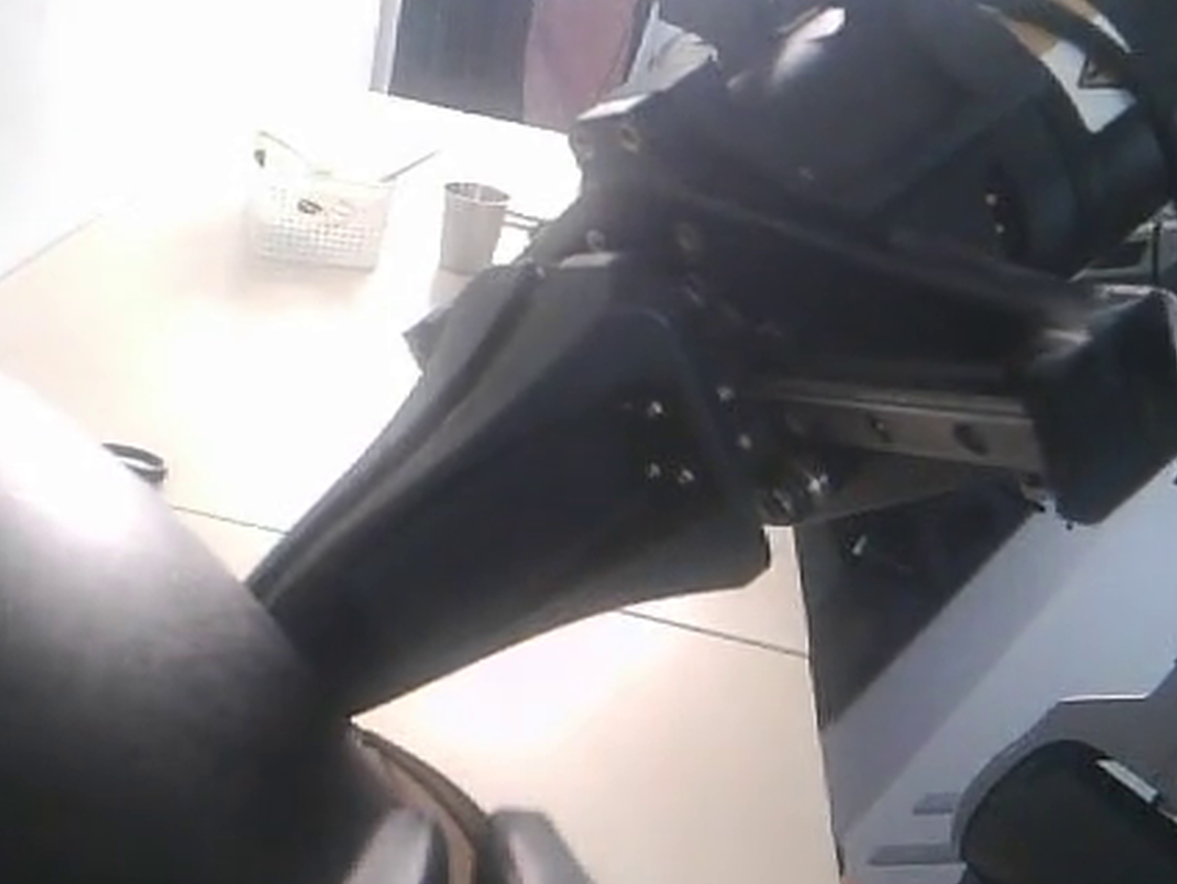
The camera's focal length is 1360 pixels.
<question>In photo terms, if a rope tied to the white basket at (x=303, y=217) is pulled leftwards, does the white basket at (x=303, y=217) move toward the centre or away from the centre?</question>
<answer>away from the centre</answer>
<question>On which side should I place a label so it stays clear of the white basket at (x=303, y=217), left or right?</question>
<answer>right</answer>
